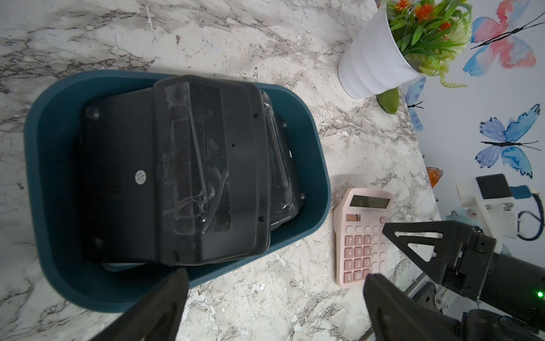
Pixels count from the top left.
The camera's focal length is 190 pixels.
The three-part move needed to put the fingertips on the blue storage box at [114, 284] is 12.4 cm left, 5.0 cm down and 3.3 cm forward.
